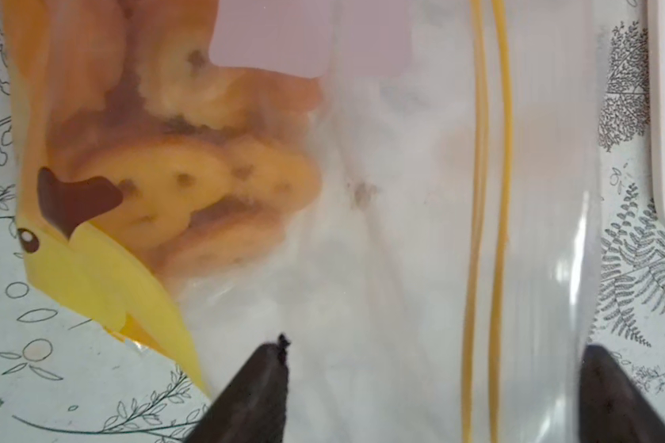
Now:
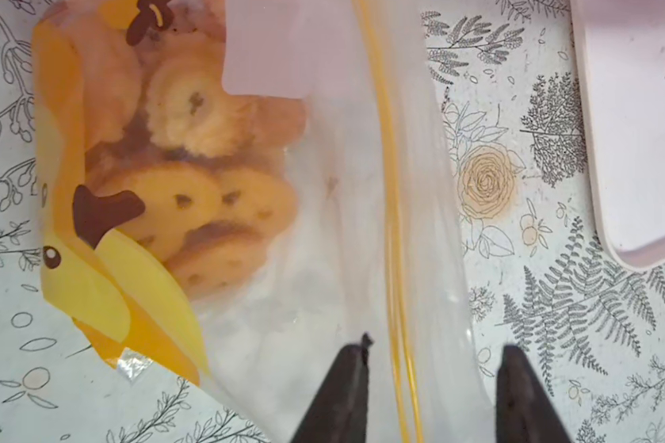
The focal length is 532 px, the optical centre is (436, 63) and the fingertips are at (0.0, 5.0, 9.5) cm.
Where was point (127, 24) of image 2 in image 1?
out of view
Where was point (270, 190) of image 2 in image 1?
[287, 164]
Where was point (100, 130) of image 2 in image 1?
[75, 98]
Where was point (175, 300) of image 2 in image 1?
[156, 297]
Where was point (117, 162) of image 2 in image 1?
[104, 133]
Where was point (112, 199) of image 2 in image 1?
[83, 185]
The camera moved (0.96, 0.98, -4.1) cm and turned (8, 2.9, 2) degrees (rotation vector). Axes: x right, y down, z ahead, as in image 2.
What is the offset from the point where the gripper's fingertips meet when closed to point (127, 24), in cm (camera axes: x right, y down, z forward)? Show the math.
Match in image 1: out of view, so can't triangulate
Estimated depth: about 16.7 cm
Right of the camera = (x - centre x) * depth / focal length = (127 - 436) * 16.7 / 532 = -9.7 cm
Down from the camera = (y - centre y) * depth / focal length = (24 - 63) * 16.7 / 532 = -1.2 cm
Offset = (right, down, depth) - fingertips = (-9.7, -1.2, 16.7) - (0.0, 5.0, 9.5) = (-9.7, -6.2, 7.2) cm
Between the fingers? no
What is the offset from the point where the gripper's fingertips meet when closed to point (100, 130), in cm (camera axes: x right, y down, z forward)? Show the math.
Match in image 1: (75, 98)
Lens distortion: small
Corrected for the turn = (75, 98) rotated by (-8, -2.9, -2) degrees = (29, 191)
Shift in x = 29 - 100 = -71 px
Pixels from centre = 29 - 436 = -407 px
Depth = (focal length * move right - pixels from centre * move ahead) / shift = (532 * 0.96 - (-407) * (-4.1)) / (-71) = (510.72 - 1668.7) / (-71) = -1157.98 / (-71) = 16.3 cm
Right of the camera: about -10.3 cm
Down from the camera: about 1.9 cm
Offset = (right, down, depth) - fingertips = (-10.3, 1.9, 16.3) - (0.0, 5.0, 9.5) = (-10.3, -3.1, 6.8) cm
Between the fingers? no
